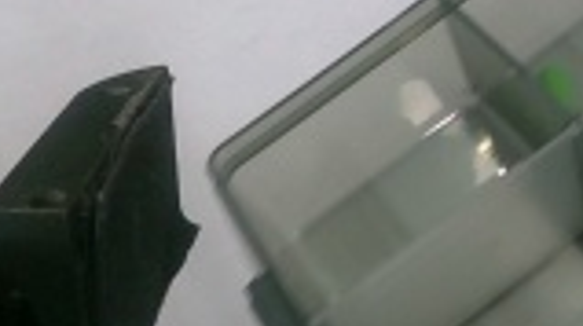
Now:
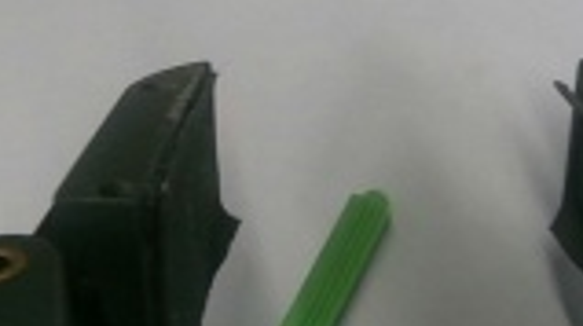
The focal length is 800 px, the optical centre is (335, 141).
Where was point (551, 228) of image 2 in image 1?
moved
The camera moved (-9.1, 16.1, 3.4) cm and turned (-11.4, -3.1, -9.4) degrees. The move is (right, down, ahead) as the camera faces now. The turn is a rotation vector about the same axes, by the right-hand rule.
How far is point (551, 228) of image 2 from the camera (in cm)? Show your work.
Same point in image 1: it moved, so can't triangulate
Estimated depth ~ 10.9 cm
